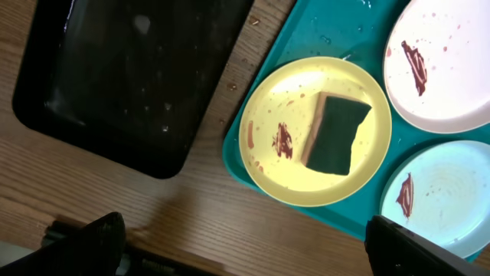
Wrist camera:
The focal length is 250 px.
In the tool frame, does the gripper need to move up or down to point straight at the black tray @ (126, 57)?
Up.
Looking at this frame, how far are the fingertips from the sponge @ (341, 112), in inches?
8.9 in.
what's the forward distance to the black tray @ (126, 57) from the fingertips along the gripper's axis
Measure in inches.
8.9 in.
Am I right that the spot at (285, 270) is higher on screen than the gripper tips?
No.
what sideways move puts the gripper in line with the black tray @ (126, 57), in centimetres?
13.7 cm left.
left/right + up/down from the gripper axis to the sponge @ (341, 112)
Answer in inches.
4.3 in right / 1.0 in down.
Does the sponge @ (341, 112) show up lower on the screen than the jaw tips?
No.
